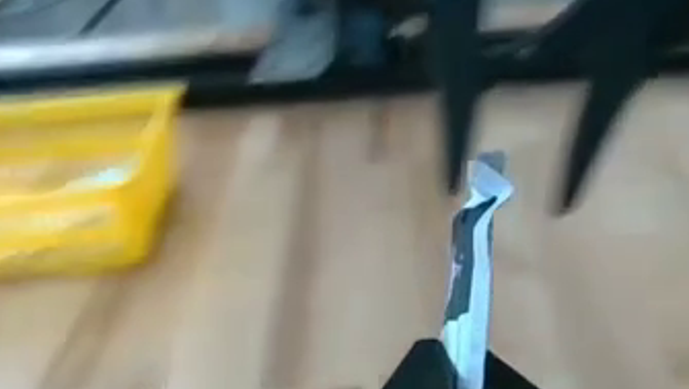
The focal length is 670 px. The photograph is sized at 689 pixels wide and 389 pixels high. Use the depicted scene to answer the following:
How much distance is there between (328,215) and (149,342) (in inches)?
4.85

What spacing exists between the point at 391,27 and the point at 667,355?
321 millimetres

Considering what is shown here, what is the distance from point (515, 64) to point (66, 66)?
37.1 centimetres

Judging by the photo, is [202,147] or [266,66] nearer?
[202,147]

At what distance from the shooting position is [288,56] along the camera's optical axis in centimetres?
53.1

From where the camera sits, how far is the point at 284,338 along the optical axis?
0.308 metres

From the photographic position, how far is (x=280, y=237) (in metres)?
0.375

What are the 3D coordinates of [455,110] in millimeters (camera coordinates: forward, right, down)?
(135, 23, -17)

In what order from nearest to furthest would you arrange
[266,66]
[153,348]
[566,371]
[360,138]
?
[566,371] → [153,348] → [360,138] → [266,66]

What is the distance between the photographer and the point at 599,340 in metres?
0.281

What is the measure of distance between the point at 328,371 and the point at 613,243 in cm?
16.3

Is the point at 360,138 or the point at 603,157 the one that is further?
the point at 360,138

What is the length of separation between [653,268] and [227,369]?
20.9 cm

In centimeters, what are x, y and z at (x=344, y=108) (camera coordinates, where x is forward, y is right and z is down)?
(50.2, 0.1, -6.3)

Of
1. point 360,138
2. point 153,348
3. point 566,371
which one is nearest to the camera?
point 566,371

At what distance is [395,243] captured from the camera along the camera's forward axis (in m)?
0.357

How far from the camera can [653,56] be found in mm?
132

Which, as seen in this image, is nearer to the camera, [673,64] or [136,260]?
[136,260]

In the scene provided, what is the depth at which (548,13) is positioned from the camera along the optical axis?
0.550 metres

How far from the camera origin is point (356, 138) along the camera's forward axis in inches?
18.12

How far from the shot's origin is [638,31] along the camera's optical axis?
5.15 inches

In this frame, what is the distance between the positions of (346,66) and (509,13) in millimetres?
159

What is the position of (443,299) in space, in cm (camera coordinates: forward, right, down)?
(31.6, 4.8, 5.1)
